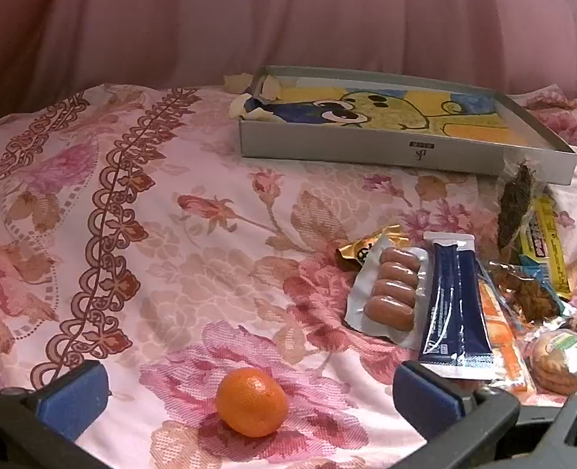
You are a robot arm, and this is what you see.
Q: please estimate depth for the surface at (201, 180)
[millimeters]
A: 378 mm
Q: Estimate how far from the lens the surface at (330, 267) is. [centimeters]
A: 35.0 cm
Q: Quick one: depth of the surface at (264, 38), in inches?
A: 27.5 in
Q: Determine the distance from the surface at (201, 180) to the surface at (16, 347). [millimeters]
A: 210 mm
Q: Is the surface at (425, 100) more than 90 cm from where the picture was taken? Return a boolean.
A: false
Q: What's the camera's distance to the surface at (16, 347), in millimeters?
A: 224 mm
